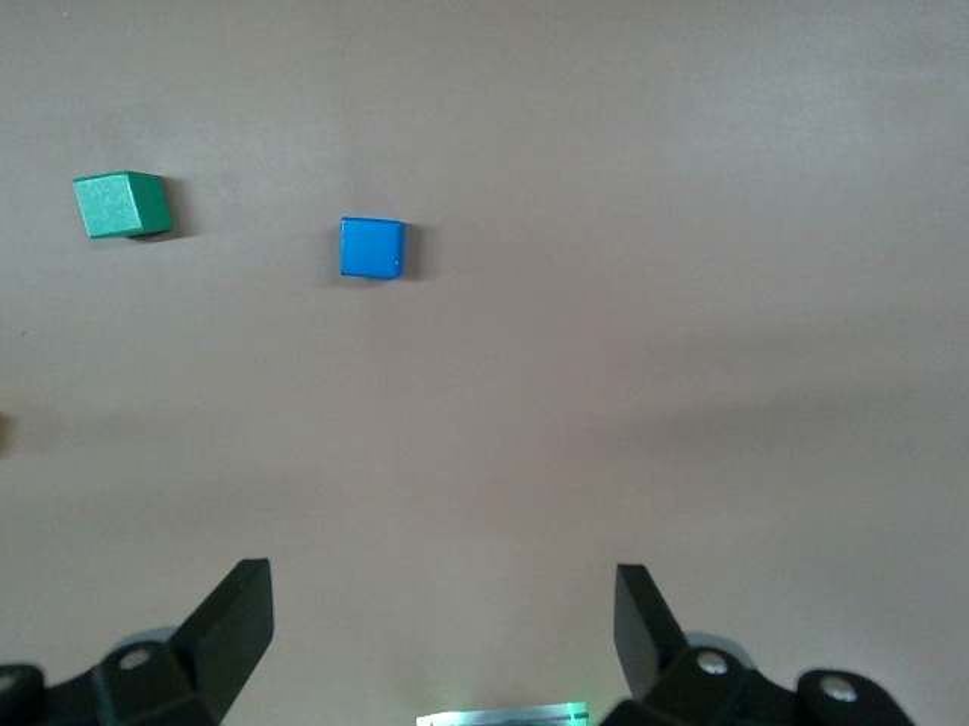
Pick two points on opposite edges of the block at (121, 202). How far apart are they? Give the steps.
Real span ≈ 5.2 cm
Edges: (117, 171), (127, 235)
Span in pixels = √((127 − 117)² + (235 − 171)²) = 65 px
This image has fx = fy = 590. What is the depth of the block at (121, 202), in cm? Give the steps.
Distance from the camera = focal length × real span / span in pixels = 590 × 5.2 / 65 = 47.2 cm
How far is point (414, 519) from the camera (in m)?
0.603
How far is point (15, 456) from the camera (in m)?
0.589
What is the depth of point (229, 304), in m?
0.557
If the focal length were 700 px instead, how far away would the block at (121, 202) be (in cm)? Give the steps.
Distance from the camera = focal length × real span / span in pixels = 700 × 5.2 / 65 = 56.0 cm
